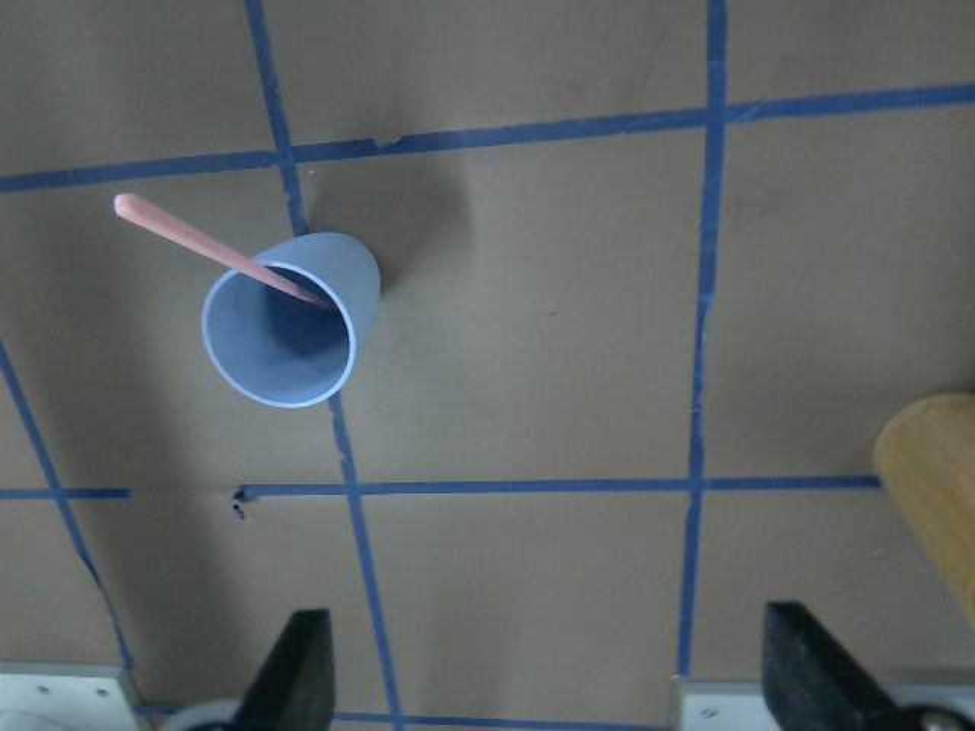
Query: Depth reading at the cup?
Result: Roughly 0.404 m
Query: In this picture, the cup is left of the gripper or right?
Result: Left
Query: Please tell me how far I should go up or down in the end effector's frame to center on the cup.
Result: Up by 0.044 m
